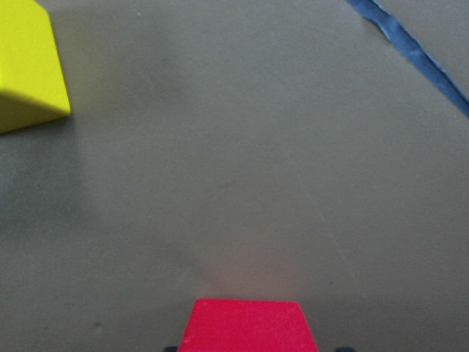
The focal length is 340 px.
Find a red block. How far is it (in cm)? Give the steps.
Pixel: (222, 325)
Edges: (187, 325), (307, 325)
Span in pixels = 307 - 187 = 120 px
True span ≈ 4.8 cm
Depth = focal length × true span / span in pixels = 340 × 4.8 / 120 = 13.6 cm
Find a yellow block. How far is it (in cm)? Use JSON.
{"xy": [33, 91], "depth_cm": 12.8}
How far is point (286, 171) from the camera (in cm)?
15.9
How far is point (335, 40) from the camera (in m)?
0.157
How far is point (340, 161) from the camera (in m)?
0.158
